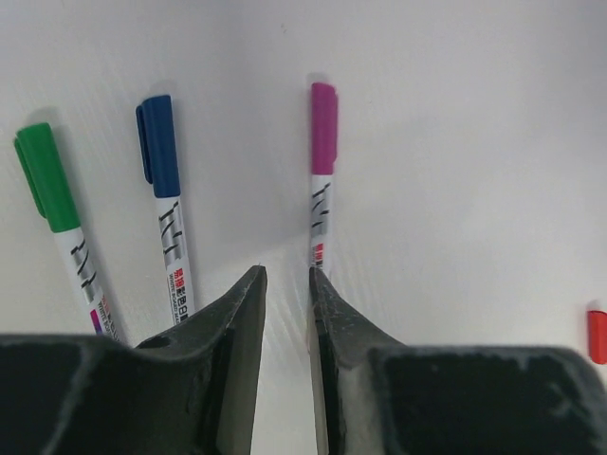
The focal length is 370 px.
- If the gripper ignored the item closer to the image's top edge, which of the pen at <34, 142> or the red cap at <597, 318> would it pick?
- the red cap
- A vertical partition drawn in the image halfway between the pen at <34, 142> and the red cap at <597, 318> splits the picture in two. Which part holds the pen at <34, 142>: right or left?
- left
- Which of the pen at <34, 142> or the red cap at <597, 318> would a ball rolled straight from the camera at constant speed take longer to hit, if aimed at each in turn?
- the red cap
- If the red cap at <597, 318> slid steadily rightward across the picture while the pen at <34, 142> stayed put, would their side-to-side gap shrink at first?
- no
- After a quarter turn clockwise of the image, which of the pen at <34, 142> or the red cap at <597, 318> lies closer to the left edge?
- the red cap
